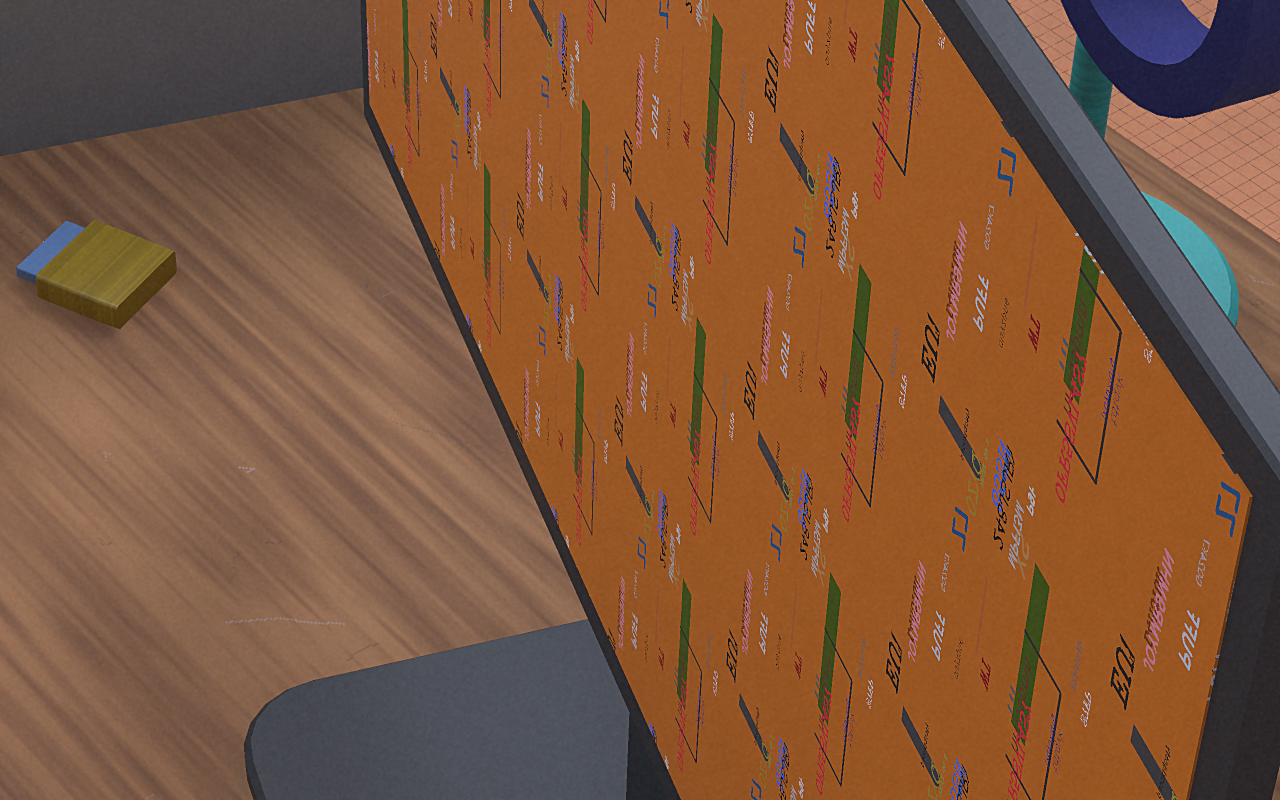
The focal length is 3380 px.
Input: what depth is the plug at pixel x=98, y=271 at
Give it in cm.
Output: 107.6
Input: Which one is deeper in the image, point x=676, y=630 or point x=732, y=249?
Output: point x=676, y=630
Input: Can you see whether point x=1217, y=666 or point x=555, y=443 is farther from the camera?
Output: point x=555, y=443
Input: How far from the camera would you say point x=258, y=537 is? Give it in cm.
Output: 100.4
